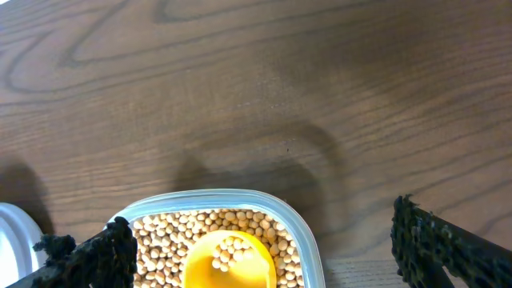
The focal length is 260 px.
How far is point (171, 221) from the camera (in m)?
0.20
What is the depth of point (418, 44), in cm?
20.0
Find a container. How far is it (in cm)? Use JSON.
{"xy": [209, 198], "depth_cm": 17.4}
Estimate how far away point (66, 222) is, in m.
0.30
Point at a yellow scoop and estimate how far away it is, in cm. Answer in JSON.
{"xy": [251, 274], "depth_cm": 18.6}
